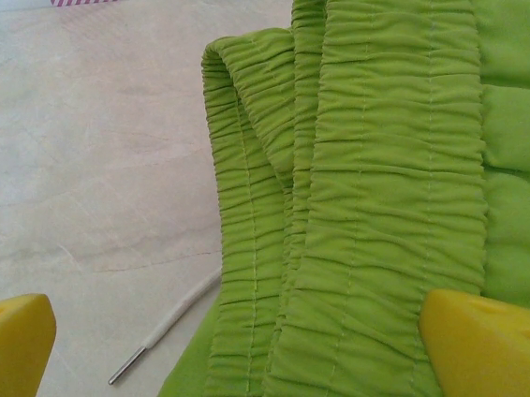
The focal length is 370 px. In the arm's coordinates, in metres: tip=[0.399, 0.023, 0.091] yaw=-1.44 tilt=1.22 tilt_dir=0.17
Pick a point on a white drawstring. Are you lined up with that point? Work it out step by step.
White drawstring: pixel (166, 325)
Going straight down, the gripper lands at: (258, 391)
Offset right in the picture ≈ -0.042 m
Offset up in the picture ≈ 0.030 m
Picture right, in the arm's axes = (cos(yaw), sin(yaw)) = (cos(-1.44), sin(-1.44)) = (0.130, -0.991)
Picture up, in the arm's axes = (-sin(yaw), cos(yaw)) = (0.991, 0.130)
Move = offset right × picture right + offset up × picture up = -0.042 × (0.130, -0.991) + 0.030 × (0.991, 0.130) = (0.024, 0.046) m
Target = tip + move = (0.399, 0.023) + (0.024, 0.046) = (0.423, 0.069) m
Length of the move = √(0.024² + 0.046²) = 0.052 m
Lined up (within 0.02 m)? 0.052 ≥ 0.02, so no
